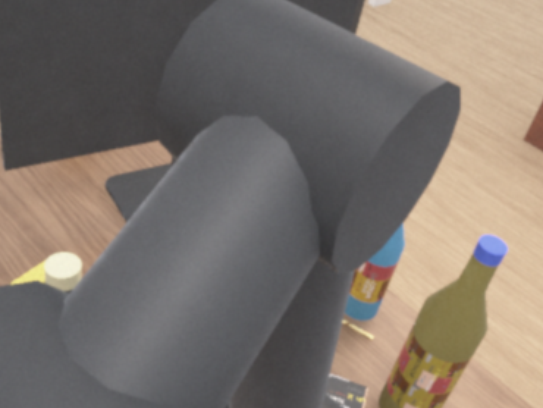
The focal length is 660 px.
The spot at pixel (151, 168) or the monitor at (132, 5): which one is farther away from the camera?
The spot at pixel (151, 168)
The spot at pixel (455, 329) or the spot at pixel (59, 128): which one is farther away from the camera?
The spot at pixel (59, 128)
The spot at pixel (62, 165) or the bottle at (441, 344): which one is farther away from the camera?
The spot at pixel (62, 165)
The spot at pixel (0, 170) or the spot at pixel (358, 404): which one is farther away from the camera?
The spot at pixel (0, 170)
